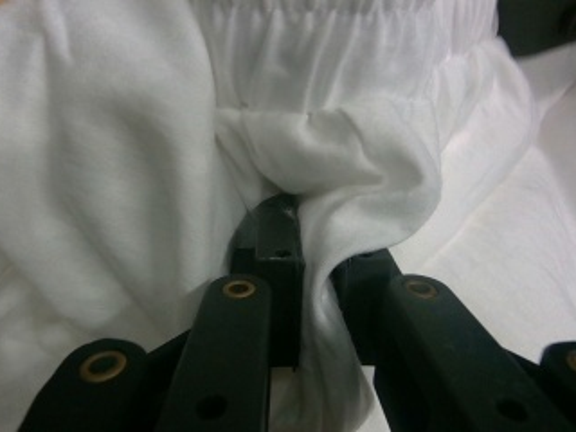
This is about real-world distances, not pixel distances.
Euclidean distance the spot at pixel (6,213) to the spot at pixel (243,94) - 0.070 m
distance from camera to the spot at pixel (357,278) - 0.083 m
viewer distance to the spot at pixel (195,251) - 0.096 m
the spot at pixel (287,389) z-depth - 0.087 m
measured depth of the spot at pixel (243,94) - 0.116 m
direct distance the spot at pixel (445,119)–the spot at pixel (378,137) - 0.058 m
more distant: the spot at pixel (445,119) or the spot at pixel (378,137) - The spot at pixel (445,119)
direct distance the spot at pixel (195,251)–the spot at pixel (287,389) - 0.039 m
